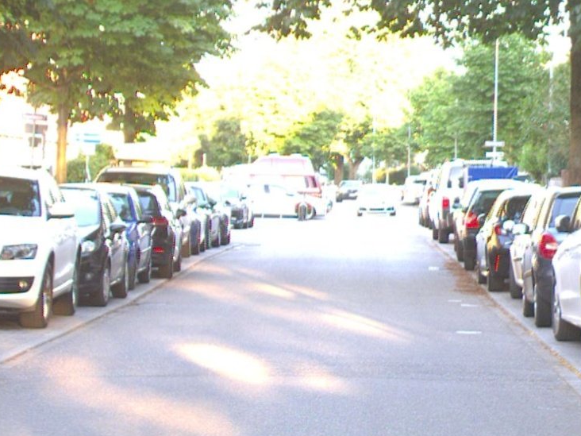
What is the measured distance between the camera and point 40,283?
91.5 ft

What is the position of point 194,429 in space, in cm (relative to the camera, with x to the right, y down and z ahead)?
(-58, 129, 1673)

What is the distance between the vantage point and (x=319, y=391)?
19.2m

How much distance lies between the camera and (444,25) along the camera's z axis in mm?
45419

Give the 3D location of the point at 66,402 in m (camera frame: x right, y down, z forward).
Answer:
(-1.52, 1.25, 18.62)

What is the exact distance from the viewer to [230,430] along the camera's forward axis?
16596mm

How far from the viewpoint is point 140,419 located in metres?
17.3

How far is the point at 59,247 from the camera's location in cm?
2803

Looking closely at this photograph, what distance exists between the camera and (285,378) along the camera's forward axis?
20687mm

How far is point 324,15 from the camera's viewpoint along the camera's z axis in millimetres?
39710

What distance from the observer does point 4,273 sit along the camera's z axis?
27.6 m
